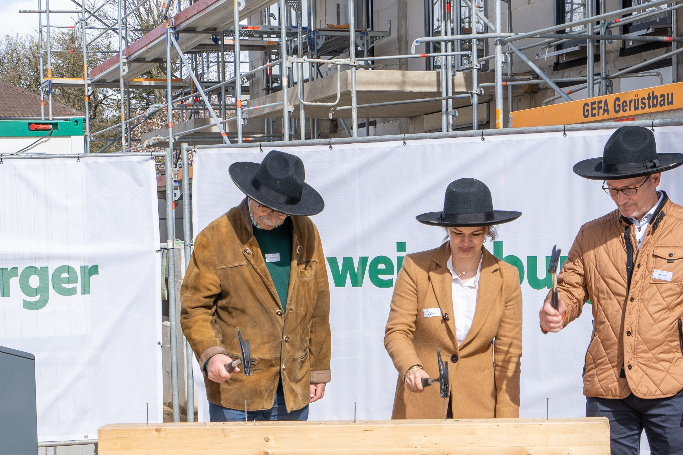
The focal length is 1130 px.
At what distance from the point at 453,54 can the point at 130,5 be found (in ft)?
66.6

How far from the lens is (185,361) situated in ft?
27.9

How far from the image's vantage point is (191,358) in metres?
8.21

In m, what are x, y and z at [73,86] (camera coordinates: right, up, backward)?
(-7.50, 3.95, -31.53)

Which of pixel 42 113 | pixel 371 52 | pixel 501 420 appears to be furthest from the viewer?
pixel 42 113

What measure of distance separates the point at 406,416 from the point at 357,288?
2.87 metres

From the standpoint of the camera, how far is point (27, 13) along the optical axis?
2369 centimetres

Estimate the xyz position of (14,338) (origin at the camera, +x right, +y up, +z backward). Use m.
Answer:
(-2.31, -0.78, -7.84)

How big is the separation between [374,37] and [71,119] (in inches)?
278

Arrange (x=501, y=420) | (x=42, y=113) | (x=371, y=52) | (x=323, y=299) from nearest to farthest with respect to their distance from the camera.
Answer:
(x=501, y=420)
(x=323, y=299)
(x=371, y=52)
(x=42, y=113)

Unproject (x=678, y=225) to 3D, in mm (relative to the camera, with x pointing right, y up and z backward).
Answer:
(1388, 7, -4746)

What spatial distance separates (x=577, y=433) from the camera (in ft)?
14.7

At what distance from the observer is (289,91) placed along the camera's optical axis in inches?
618

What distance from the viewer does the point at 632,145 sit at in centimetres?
472

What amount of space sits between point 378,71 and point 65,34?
86.4 feet

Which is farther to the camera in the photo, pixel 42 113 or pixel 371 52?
pixel 42 113

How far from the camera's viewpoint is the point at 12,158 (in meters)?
7.84

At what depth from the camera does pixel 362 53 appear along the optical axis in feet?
63.3

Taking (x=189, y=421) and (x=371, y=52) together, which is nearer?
(x=189, y=421)

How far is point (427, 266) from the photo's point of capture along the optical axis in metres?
5.12

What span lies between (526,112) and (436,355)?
655 centimetres

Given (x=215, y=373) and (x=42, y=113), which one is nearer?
(x=215, y=373)

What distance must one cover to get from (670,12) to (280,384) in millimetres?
8904
